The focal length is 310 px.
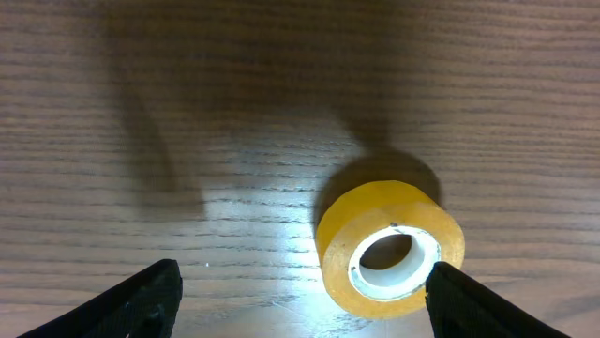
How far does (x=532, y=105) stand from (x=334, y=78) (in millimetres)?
83

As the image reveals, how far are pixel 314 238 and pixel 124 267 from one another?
0.080 metres

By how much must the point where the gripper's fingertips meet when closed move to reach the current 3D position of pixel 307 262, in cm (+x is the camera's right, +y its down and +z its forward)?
(0.3, 0.7, 4.0)

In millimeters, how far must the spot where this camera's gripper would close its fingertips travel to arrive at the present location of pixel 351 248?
25

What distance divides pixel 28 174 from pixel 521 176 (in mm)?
196

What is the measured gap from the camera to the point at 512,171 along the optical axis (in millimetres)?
131

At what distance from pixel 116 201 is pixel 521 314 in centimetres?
13.0

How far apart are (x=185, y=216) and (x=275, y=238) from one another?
0.123ft

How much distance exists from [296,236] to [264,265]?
2.0cm

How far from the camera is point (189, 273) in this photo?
13.0 centimetres

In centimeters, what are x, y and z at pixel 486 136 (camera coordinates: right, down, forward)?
(7.5, -1.4, 12.4)

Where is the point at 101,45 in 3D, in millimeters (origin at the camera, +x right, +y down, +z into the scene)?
(-65, -40, 97)

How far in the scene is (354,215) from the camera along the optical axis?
0.112m

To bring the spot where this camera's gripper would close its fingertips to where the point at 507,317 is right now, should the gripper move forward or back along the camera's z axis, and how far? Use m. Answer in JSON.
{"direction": "back", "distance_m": 0.032}

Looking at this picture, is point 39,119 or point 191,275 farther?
point 191,275

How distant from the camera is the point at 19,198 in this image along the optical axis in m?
0.111

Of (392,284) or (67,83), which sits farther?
(392,284)

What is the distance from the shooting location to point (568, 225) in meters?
0.145

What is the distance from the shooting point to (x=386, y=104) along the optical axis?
0.114m

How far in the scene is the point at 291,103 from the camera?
0.110m

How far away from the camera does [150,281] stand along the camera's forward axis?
0.081 m

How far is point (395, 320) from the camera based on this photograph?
0.154 metres

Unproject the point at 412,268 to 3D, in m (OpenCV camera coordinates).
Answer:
(0.045, 0.041, 0.125)

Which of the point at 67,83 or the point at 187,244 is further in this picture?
the point at 187,244

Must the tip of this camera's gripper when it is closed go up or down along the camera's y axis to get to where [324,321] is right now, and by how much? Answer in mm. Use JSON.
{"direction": "down", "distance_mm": 41}
